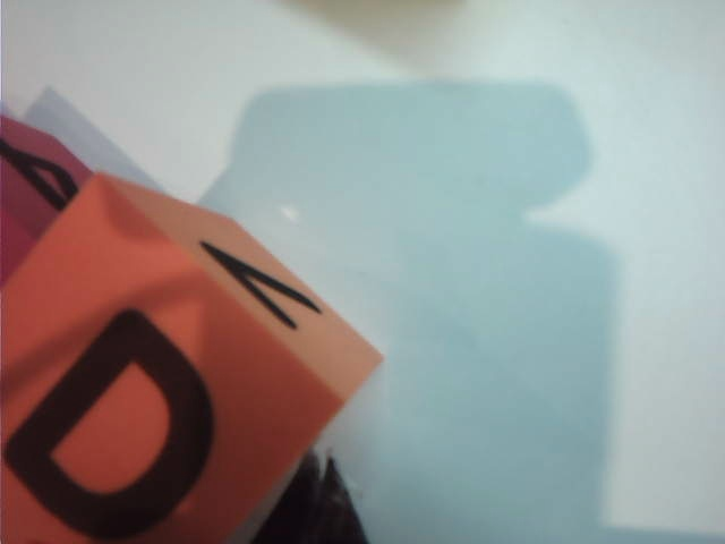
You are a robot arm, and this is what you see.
- Tell me the distance from the camera to the spot at (625, 268).
- approximately 4.6 inches
- What is the range offset of the spot at (515, 249) behind the spot at (178, 510)?
- approximately 1.9 inches
- What is the depth value of the spot at (674, 305)?
- approximately 4.5 inches
- How far does the camera sit from the spot at (497, 272)?
- approximately 4.7 inches
- Less than 7.5 inches between the lens and the spot at (78, 79)? (yes/no)
- yes
- The spot at (674, 305) is how far from the spot at (625, 268)?
- approximately 0.5 inches
